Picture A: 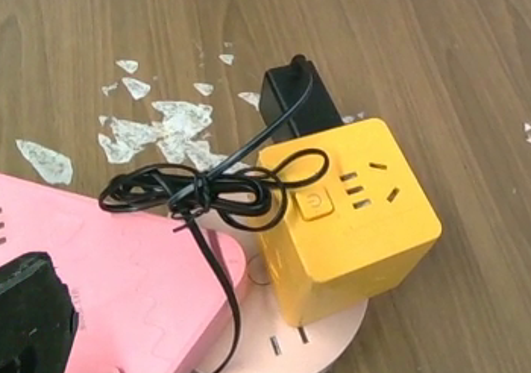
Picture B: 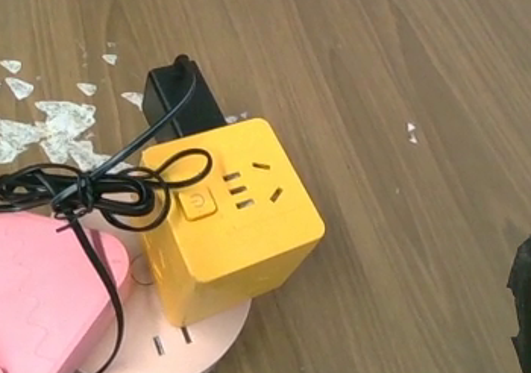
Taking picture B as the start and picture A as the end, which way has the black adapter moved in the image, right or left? Right.
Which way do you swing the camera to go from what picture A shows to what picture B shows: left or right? Right.
